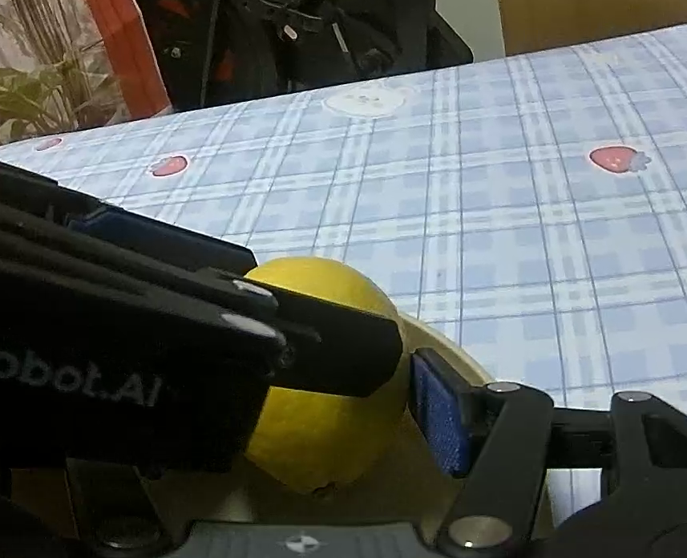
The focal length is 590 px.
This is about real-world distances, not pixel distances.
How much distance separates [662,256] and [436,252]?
98 mm

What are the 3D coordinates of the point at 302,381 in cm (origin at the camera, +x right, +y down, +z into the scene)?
(-0.7, 1.8, 10.7)

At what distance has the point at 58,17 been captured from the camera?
38.55 inches

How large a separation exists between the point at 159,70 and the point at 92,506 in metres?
1.297

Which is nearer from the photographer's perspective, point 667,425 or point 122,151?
point 667,425

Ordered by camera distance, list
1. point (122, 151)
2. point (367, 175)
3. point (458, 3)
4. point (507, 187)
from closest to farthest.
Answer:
point (507, 187) → point (367, 175) → point (122, 151) → point (458, 3)

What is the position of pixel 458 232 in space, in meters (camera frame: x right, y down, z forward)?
(0.052, -0.020, 0.265)

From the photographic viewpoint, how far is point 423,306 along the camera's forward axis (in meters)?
0.235

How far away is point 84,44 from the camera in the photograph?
3.415 ft

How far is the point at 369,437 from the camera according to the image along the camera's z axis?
0.418 ft

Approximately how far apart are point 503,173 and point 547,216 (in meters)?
0.041

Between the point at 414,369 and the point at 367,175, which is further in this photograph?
the point at 367,175

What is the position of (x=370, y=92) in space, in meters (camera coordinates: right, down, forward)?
(0.019, -0.125, 0.392)

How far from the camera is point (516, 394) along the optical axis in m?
0.099

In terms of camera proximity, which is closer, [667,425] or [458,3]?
[667,425]

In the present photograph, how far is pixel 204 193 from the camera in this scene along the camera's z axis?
0.339 meters

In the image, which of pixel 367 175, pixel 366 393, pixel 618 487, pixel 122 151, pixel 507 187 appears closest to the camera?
pixel 618 487

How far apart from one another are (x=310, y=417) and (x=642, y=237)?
17.8 cm

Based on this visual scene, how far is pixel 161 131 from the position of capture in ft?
1.403

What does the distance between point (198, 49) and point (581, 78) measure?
1047mm

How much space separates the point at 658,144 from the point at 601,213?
68 millimetres

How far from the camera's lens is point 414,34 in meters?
0.937

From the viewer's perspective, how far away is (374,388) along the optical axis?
122mm
